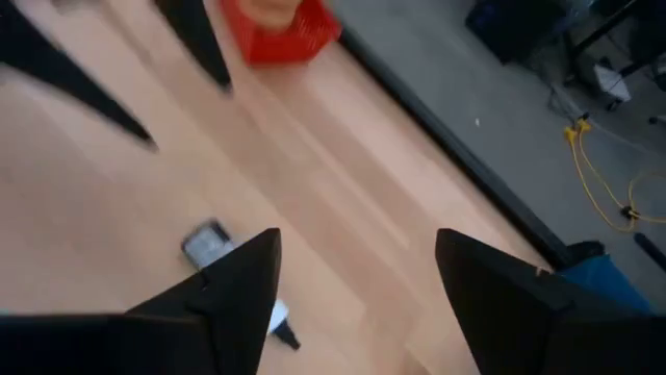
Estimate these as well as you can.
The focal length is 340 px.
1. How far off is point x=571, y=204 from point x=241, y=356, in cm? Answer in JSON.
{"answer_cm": 250.6}
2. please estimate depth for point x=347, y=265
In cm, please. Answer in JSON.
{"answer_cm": 32.1}
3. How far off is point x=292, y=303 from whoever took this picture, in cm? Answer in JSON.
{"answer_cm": 28.4}
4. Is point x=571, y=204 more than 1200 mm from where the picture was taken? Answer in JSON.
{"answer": true}
